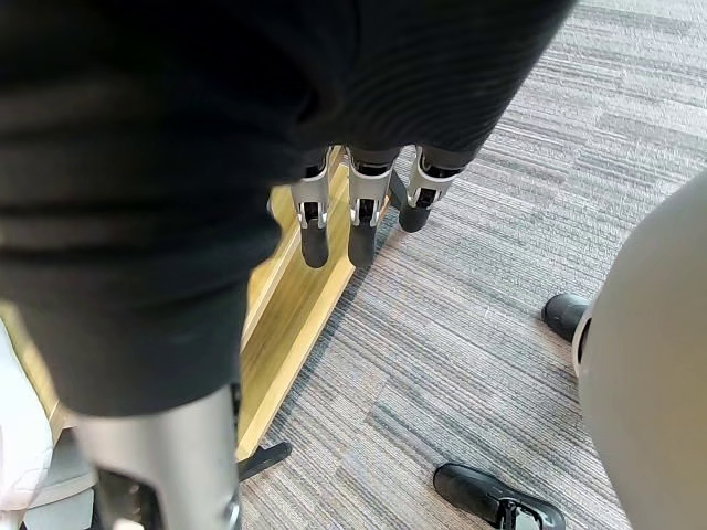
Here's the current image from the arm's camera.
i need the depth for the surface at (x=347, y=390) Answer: 63.9 cm
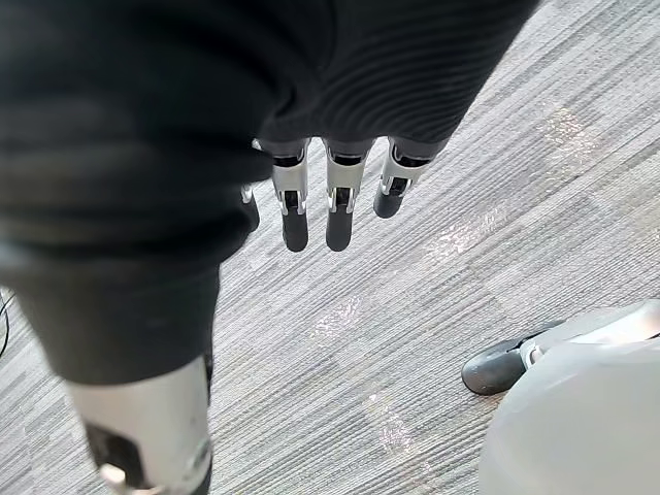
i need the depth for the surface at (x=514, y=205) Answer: 54.0 cm
